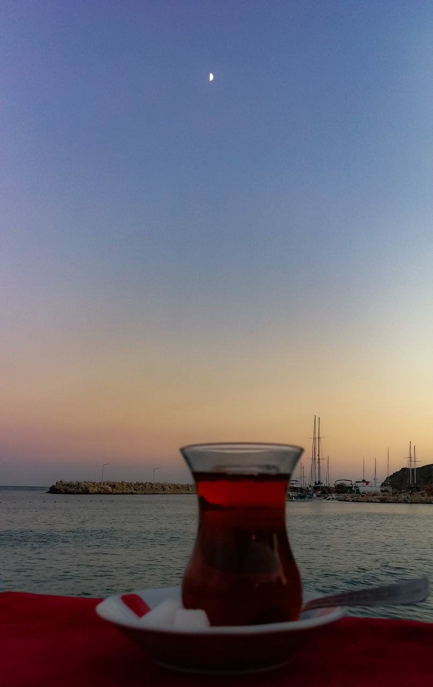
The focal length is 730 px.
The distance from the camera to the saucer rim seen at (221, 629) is three hundred three millimetres.
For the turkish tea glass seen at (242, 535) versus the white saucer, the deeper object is the turkish tea glass.
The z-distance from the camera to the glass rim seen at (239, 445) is three hundred sixty-nine millimetres.
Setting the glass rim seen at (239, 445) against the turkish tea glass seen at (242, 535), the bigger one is the turkish tea glass.
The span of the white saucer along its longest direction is one hundred seven millimetres.
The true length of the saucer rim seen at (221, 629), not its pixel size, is one hundred six millimetres.
